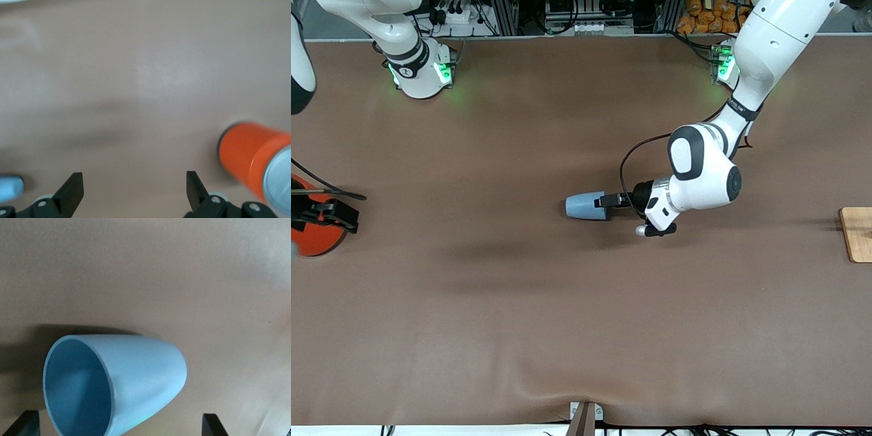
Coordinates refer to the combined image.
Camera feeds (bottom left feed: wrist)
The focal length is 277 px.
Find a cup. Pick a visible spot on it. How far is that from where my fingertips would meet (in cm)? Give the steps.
Where the fingertips would meet: at (121, 428), depth ≈ 16.4 cm
Cup: at (136, 378), depth ≈ 18.8 cm
Ahead = object depth − fingertip depth = 18.8 − 16.4 = 2.4 cm
Right of the fingertips ≈ 0.9 cm
Down from the fingertips ≈ -2.5 cm
Distance = √(ahead² + right² + down²) = √(2.4² + 0.9² + (-2.5)²) = 3.6 cm
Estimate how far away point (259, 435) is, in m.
0.84
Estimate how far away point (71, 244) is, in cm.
18.0
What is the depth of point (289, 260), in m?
0.42
